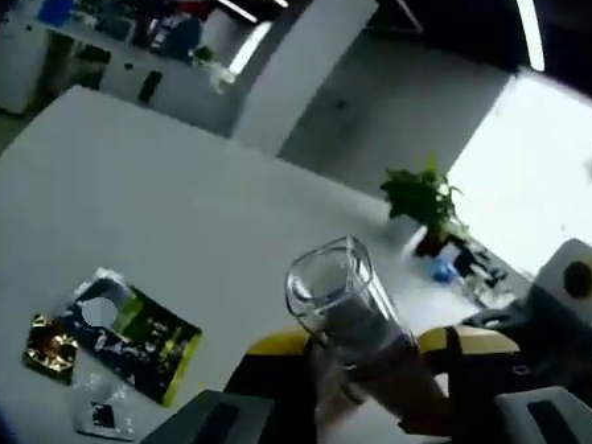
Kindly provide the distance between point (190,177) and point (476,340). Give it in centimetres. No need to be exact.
68 centimeters
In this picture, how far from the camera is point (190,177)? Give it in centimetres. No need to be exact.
66 centimeters
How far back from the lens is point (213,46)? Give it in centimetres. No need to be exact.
418 centimeters
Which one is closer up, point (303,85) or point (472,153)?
point (472,153)
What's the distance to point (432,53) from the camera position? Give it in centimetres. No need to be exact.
234 centimeters
